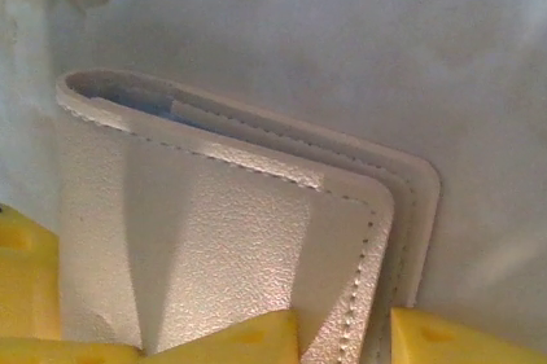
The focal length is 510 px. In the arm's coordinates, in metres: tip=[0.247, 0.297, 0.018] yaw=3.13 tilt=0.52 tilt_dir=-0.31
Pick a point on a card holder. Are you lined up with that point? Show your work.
Card holder: at (186, 240)
Where the gripper would land: (343, 334)
Gap right in the picture ≈ -0.027 m
Gap up in the picture ≈ 0.017 m
Picture right, in the arm's axes = (cos(yaw), sin(yaw)) = (cos(3.13), sin(3.13)) = (-1.000, 0.012)
Picture up, in the arm's axes = (-sin(yaw), cos(yaw)) = (-0.012, -1.000)
Move = gap right * picture right + gap up * picture up = -0.027 * (-1.000, 0.012) + 0.017 * (-0.012, -1.000) = (0.027, -0.017) m
New position = tip + move = (0.247, 0.297) + (0.027, -0.017) = (0.274, 0.280) m
Distance to move = sqrt(0.027^2 + (-0.017)^2) = 0.032 m
Lined up (within 0.02 m)? 0.032 >= 0.02, so no
